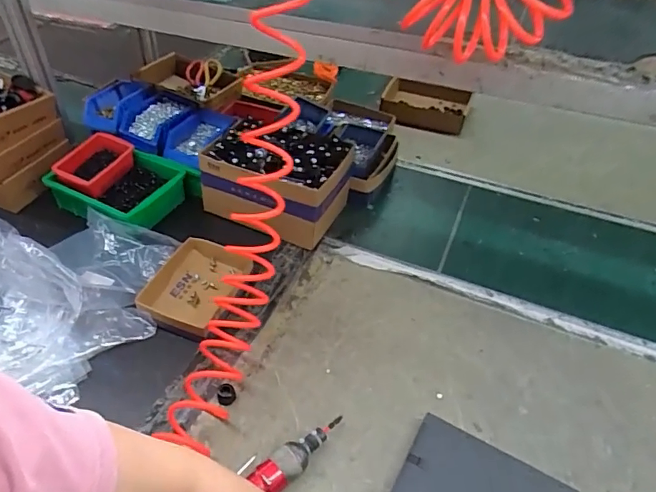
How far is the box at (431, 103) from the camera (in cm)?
124.3
